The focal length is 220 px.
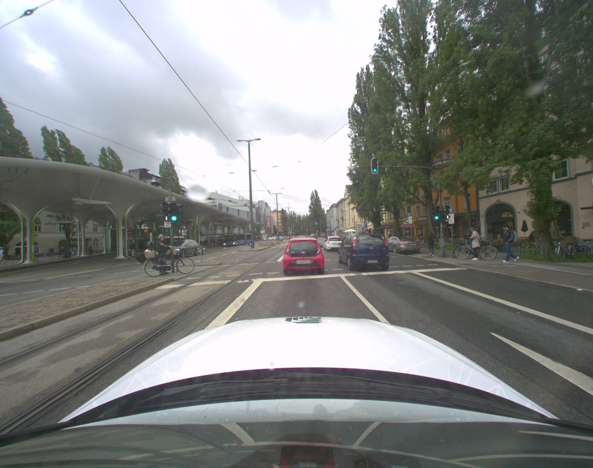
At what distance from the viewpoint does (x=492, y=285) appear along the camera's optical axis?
6389mm

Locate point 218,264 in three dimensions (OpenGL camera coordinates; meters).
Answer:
(-4.64, -1.74, -12.52)

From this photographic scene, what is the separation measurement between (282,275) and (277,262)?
13.8ft

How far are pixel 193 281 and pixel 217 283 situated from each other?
132 cm

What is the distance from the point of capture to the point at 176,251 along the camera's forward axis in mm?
9529

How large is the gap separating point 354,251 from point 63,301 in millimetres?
8592

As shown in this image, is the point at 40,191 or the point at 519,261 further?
the point at 40,191

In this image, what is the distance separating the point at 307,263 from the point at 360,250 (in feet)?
7.48

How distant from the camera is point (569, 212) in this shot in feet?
55.4

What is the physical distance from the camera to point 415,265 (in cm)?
1062

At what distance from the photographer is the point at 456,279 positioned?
733cm

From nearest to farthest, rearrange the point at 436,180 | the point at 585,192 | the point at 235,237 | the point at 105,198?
the point at 436,180, the point at 585,192, the point at 105,198, the point at 235,237

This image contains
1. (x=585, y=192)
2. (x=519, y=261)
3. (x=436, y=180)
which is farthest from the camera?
(x=585, y=192)

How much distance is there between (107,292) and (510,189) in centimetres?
3082

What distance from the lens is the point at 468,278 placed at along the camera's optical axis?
7497 millimetres

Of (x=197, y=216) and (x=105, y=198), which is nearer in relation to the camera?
(x=105, y=198)

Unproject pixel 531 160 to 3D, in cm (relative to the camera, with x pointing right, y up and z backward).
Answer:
(1023, 317, -981)

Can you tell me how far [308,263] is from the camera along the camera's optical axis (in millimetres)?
8225

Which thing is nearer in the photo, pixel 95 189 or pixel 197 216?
pixel 95 189

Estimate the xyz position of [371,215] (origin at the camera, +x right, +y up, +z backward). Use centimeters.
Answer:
(1206, 283, -3768)

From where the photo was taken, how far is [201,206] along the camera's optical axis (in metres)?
30.8

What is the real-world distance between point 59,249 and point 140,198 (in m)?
43.8

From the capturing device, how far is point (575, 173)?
16.4 m
